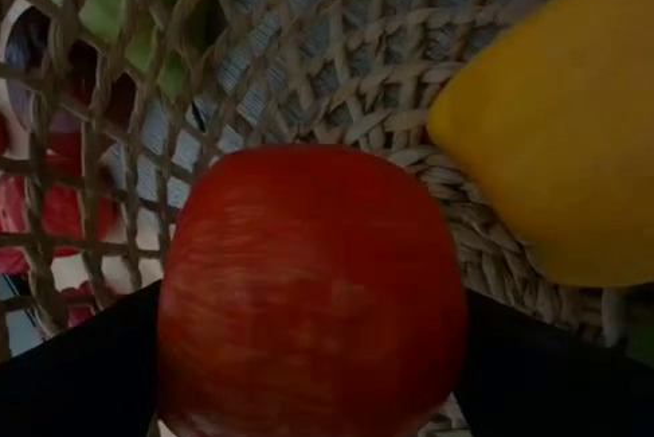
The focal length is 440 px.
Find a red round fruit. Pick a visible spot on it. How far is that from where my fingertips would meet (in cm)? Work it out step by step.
Where the fingertips would meet: at (311, 304), depth: about 11.0 cm
Red round fruit: at (313, 323), depth: about 7.7 cm
Ahead = object depth - fingertip depth = 7.7 - 11.0 = -3.3 cm
Right of the fingertips: about -0.3 cm
Down from the fingertips: about -0.2 cm
Distance = sqrt(ahead^2 + right^2 + down^2) = sqrt((-3.3)^2 + (-0.3)^2 + (-0.2)^2) = 3.3 cm
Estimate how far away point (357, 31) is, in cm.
17.8
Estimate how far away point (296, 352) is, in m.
0.077
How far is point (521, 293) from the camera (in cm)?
17.1
